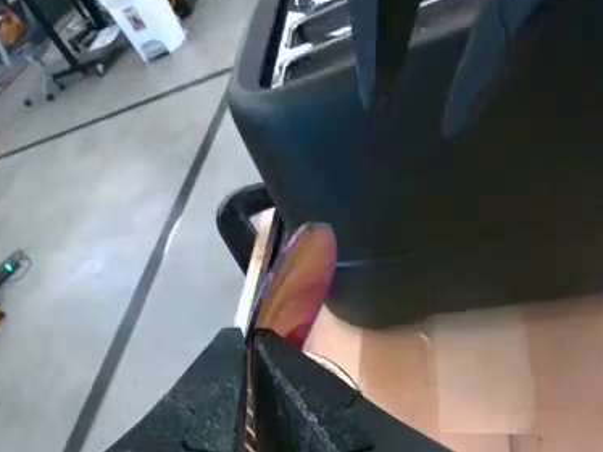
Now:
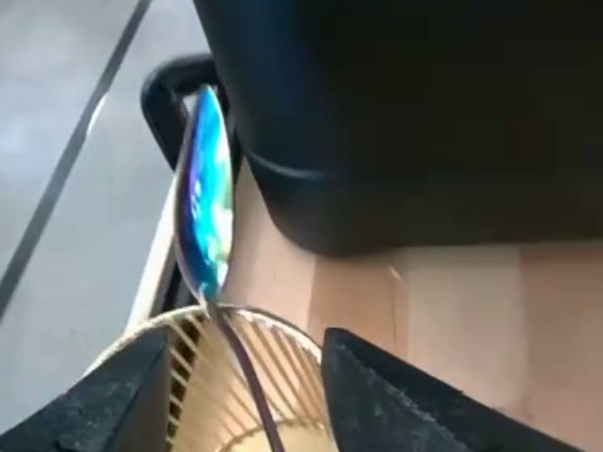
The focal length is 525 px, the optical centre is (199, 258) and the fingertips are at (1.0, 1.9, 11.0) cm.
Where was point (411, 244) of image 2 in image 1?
[437, 311]
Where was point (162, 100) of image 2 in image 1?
[233, 220]
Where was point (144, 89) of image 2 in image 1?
[218, 212]
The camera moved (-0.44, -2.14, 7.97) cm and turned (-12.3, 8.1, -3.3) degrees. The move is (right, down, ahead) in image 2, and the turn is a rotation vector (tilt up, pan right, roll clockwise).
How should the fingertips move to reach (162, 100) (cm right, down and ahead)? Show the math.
Match in image 1: (233, 220)
Lens distortion: small
Without the rotation = (233, 220) rotated by (12.3, -8.1, 3.3) degrees = (164, 103)
Shift in y = 103 − 100 = 3 px, too small to triangulate
Estimated depth ≈ 33.3 cm
Right of the camera = (x − centre x) × depth ÷ focal length = (162 − 199) × 33.3 ÷ 525 = -2.3 cm
Down from the camera = (y − centre y) × depth ÷ focal length = (100 − 258) × 33.3 ÷ 525 = -10.0 cm
From the fingertips = (right, down, depth) − fingertips = (-2.3, -10.0, 33.3) − (1.0, 1.9, 11.0) = (-3.3, -11.9, 22.3) cm
Would the fingertips close on that exact spot? no
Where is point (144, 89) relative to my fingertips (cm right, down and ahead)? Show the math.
Match in image 1: (218, 212)
Lens distortion: small
Without the rotation = (218, 212) rotated by (12.3, -8.1, 3.3) degrees = (149, 93)
Shift in x = 149 − 144 = 5 px, too small to triangulate
Estimated depth ≈ 33.6 cm
Right of the camera = (x − centre x) × depth ÷ focal length = (144 − 199) × 33.6 ÷ 525 = -3.5 cm
Down from the camera = (y − centre y) × depth ÷ focal length = (89 − 258) × 33.6 ÷ 525 = -10.8 cm
From the fingertips = (right, down, depth) − fingertips = (-3.5, -10.8, 33.6) − (1.0, 1.9, 11.0) = (-4.5, -12.7, 22.6) cm
Would the fingertips close on that exact spot? no
